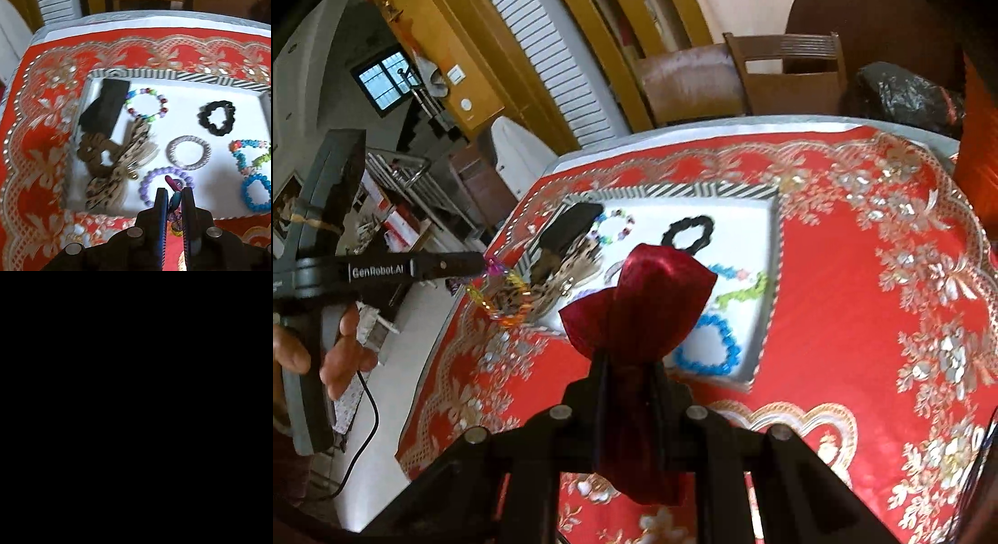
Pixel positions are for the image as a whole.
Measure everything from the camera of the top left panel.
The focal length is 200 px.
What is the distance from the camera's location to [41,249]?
23.1 centimetres

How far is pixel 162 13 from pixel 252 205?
1.676ft

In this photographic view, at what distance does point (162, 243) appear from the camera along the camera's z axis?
7.7 centimetres

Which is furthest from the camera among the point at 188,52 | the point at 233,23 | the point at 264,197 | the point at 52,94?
the point at 233,23

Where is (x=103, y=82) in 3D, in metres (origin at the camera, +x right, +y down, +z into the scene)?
(-0.055, -0.087, 0.319)

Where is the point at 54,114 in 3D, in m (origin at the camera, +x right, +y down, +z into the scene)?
(-0.145, -0.037, 0.332)

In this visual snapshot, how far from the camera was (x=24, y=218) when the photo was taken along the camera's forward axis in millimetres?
252

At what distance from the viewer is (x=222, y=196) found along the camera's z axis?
25.0 cm

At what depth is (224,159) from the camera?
27.6 centimetres

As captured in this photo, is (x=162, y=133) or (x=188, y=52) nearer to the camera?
(x=162, y=133)

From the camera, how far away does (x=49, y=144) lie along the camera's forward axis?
0.306 metres

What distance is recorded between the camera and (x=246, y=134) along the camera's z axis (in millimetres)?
291

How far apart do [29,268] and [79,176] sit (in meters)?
0.172

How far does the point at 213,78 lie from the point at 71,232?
327mm

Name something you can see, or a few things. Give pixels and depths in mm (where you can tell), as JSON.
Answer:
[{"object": "black pouch", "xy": [104, 110], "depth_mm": 283}, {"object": "multicoloured bead bracelet", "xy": [174, 184]}, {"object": "black scrunchie", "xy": [217, 118], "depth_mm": 308}]

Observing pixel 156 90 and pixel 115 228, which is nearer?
pixel 115 228

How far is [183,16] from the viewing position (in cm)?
46.7

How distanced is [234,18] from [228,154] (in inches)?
18.17
